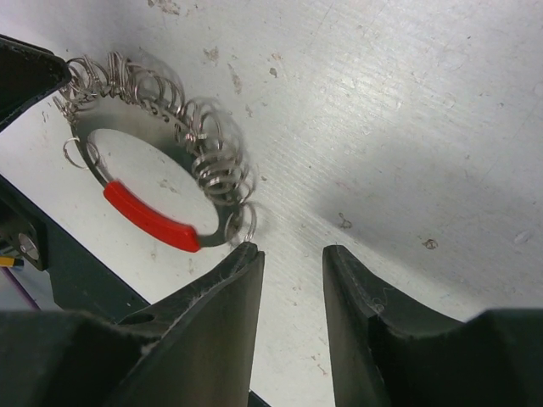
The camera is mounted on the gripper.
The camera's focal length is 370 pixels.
Operator: What's the distance to the spot at pixel (201, 235) from the camera position?
A. 335 mm
B. 226 mm
Robot: B
Operator: What's the distance to the spot at pixel (374, 320) from the camera position?
A. 67 mm
B. 104 mm
Robot: A
Operator: What's the distance to the spot at pixel (354, 220) from the camera position?
A. 160 mm
B. 107 mm
C. 239 mm
Robot: A
Operator: What's the distance to the spot at pixel (541, 241) from the camera position?
A. 58 mm
B. 119 mm
Robot: B
Operator: What's the distance to the spot at pixel (532, 228) from the camera position?
A. 57 mm
B. 119 mm
Robot: B
Operator: What's the distance to the spot at pixel (184, 104) from the camera position?
A. 188 mm
B. 107 mm
C. 61 mm
Robot: A
Operator: How far is the spot at pixel (311, 330) from where the picture was taken?
A. 300 mm
B. 207 mm
C. 143 mm
Robot: B
